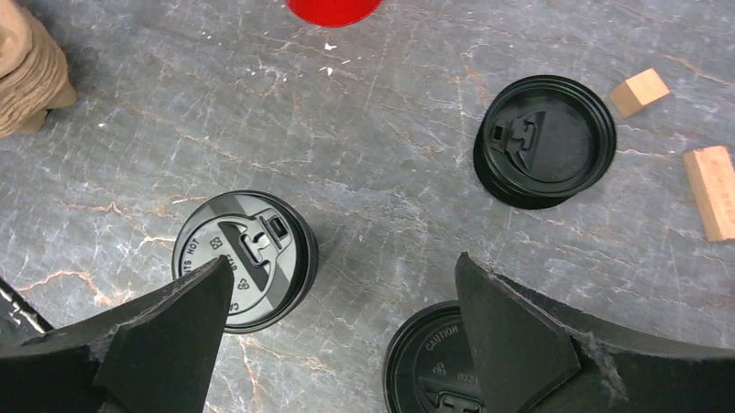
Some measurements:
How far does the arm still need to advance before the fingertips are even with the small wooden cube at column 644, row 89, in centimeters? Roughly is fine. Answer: 20
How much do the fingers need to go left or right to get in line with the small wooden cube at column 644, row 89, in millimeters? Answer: right by 243
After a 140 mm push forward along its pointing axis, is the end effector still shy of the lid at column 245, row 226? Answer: nope
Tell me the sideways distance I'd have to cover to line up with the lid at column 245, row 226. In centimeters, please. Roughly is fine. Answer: left by 6
